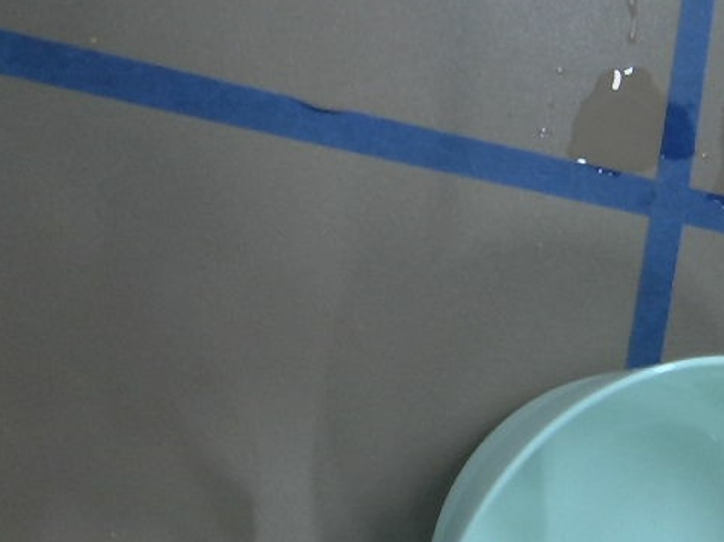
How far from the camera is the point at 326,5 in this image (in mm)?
169

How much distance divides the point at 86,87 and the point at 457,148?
87mm

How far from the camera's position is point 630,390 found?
17.4 cm

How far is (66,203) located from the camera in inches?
6.41

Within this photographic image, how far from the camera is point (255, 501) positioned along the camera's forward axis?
17.0cm

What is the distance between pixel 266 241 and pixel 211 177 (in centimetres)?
1.9

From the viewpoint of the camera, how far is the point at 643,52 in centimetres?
18.0

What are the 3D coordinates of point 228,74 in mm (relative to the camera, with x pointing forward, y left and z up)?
(167, 31, 46)

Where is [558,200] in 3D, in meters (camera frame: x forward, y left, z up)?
(0.178, -0.050, 0.018)

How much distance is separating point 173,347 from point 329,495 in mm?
51

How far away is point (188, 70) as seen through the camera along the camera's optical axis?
0.165 m

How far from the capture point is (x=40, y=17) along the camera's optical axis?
0.161 meters

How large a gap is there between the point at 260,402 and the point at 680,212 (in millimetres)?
118

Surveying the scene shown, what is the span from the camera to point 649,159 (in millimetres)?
181

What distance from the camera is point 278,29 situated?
0.168 meters

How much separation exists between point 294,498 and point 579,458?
7.0cm

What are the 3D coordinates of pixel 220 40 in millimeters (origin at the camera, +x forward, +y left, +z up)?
(166, 33, 54)
